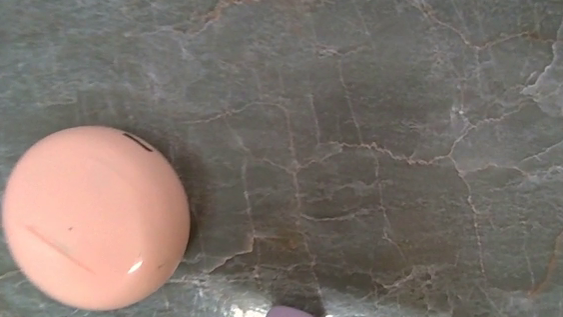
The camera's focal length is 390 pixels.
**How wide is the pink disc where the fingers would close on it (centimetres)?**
about 4.9 cm

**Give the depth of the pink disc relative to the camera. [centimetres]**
about 9.7 cm

